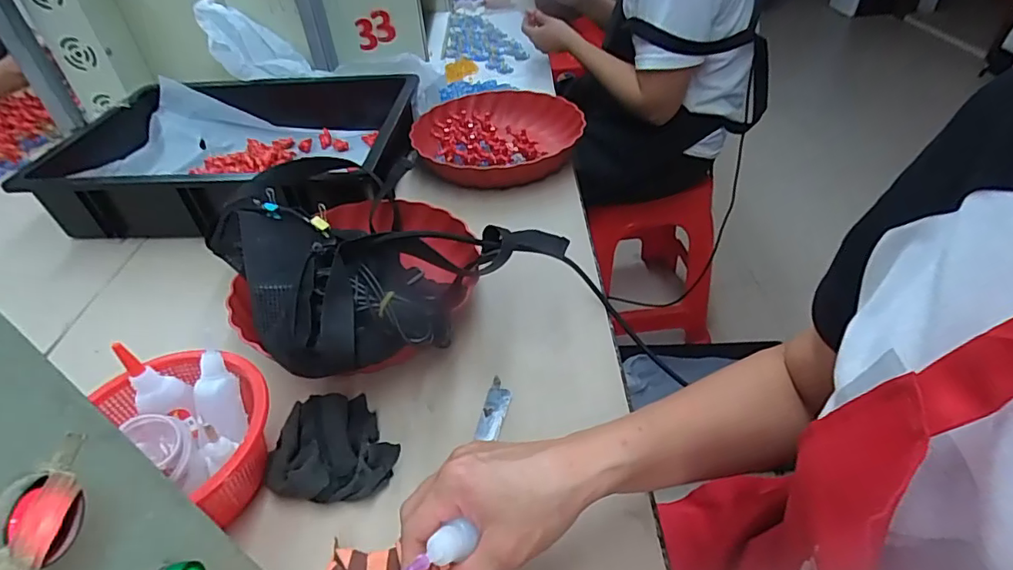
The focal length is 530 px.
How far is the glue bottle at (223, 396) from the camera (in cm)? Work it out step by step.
Edges: (213, 350), (234, 441)
Real size ≈ 7.4 cm
Size in the image = √((234 − 213)² + (441 − 350)²) = 93 px
Distance from the camera = focal length × real size / size in the image = 530 × 7.4 / 93 = 42.2 cm
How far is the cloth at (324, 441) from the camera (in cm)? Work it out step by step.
Edges: (268, 455), (400, 455)
Real size ≈ 10.4 cm
Size in the image = 400 − 268 = 132 px
Distance from the camera = focal length × real size / size in the image = 530 × 10.4 / 132 = 41.8 cm
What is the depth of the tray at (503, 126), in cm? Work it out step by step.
Edges: (410, 137), (585, 127)
Real size ≈ 25.9 cm
Size in the image = √((585 − 410)² + (137 − 127)²) = 175 px
Distance from the camera = focal length × real size / size in the image = 530 × 25.9 / 175 = 78.4 cm
